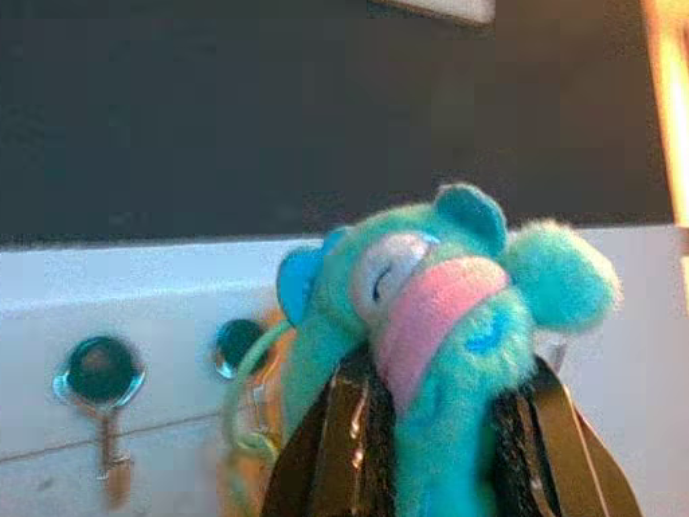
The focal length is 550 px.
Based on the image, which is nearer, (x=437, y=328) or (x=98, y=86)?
(x=437, y=328)

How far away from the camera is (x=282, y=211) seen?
0.222 meters

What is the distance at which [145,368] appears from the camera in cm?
17.9

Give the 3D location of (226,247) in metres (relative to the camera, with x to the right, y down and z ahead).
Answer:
(-0.044, -0.004, 0.204)

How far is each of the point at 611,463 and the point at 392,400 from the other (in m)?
0.032

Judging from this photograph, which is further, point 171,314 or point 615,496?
point 171,314

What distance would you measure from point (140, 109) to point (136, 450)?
120mm

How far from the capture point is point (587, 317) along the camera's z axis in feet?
0.295

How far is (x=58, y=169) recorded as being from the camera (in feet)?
0.598

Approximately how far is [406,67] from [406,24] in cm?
2.5

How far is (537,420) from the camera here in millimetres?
77

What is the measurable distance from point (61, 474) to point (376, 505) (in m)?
0.131

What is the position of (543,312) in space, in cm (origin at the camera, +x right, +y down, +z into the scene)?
(3.3, 0.9, 8.9)

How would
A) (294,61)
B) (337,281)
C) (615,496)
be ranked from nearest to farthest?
(615,496) < (337,281) < (294,61)

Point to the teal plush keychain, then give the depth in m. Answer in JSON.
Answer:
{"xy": [446, 322], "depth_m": 0.083}

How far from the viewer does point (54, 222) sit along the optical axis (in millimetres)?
178

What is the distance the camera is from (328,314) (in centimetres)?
11.1

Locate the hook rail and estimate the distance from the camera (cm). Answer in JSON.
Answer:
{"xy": [104, 378], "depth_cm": 17.2}

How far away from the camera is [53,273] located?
0.563ft
